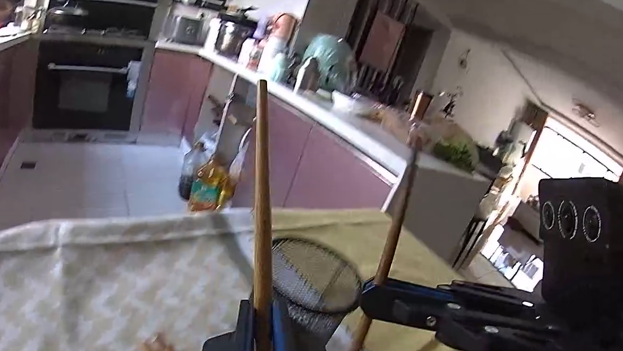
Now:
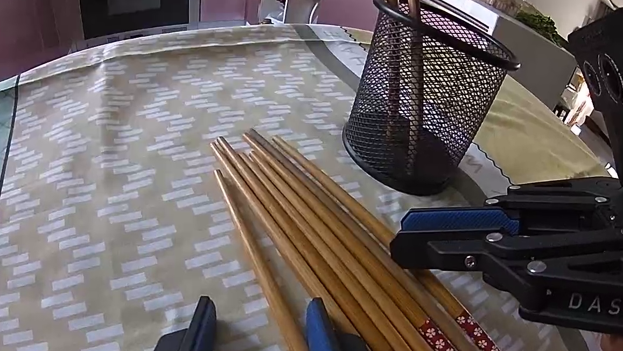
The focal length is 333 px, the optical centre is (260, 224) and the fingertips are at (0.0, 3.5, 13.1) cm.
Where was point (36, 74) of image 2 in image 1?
[6, 240]
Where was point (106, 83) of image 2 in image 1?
[63, 268]
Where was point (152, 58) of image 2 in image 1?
[98, 247]
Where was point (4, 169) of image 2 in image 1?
out of view
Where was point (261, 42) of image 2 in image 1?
[183, 235]
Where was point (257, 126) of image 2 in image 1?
[172, 329]
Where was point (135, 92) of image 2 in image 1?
[85, 282]
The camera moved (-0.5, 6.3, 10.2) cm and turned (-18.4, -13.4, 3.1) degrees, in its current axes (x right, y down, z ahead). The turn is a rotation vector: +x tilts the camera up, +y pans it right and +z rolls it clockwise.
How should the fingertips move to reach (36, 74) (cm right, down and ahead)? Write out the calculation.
Same point in image 1: (6, 240)
Lens distortion: too large to triangulate
Depth by eye ~ 21.3 cm
Right of the camera ~ -19.1 cm
Down from the camera ~ -12.8 cm
From the fingertips = (right, down, depth) - fingertips = (-19.1, -12.8, 21.3) - (0.0, 3.5, 13.1) = (-19.1, -16.3, 8.2) cm
Between the fingers? no
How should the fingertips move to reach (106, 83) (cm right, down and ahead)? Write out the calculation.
Same point in image 1: (63, 268)
Lens distortion: too large to triangulate
Depth by eye ~ 21.5 cm
Right of the camera ~ -11.6 cm
Down from the camera ~ -10.6 cm
From the fingertips = (right, down, depth) - fingertips = (-11.6, -10.6, 21.5) - (0.0, 3.5, 13.1) = (-11.6, -14.1, 8.4) cm
Between the fingers? no
